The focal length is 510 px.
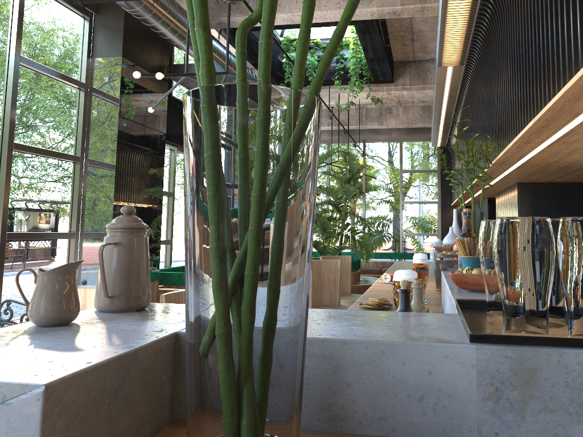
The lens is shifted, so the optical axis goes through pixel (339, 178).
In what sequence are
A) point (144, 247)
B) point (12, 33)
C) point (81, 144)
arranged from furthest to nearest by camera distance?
1. point (81, 144)
2. point (12, 33)
3. point (144, 247)

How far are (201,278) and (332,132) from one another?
1293 centimetres

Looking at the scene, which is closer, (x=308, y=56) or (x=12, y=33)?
(x=12, y=33)

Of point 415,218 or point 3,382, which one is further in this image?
point 415,218

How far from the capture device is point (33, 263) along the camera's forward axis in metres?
4.88

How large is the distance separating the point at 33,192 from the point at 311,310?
15.6 feet

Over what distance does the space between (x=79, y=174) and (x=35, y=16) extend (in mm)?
1631

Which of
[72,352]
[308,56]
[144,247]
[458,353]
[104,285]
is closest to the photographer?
[72,352]

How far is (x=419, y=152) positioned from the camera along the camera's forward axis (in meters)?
13.2

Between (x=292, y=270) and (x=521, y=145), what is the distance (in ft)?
11.3

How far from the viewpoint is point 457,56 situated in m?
2.70

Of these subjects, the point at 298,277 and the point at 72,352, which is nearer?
the point at 298,277

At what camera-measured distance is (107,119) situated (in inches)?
218

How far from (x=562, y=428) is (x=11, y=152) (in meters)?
5.05

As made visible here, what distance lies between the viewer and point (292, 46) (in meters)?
9.01

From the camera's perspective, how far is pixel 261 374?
63 centimetres

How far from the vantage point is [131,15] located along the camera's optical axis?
5.77 meters

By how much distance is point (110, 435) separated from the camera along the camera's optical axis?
705 mm

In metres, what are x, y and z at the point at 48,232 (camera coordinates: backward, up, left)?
(-5.00, -0.54, 2.88)

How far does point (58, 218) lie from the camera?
522cm

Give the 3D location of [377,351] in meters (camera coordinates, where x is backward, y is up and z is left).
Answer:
(-0.84, -0.29, -0.06)

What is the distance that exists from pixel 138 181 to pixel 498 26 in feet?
13.9

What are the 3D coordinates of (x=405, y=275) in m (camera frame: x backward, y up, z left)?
(-2.08, -0.40, -0.27)
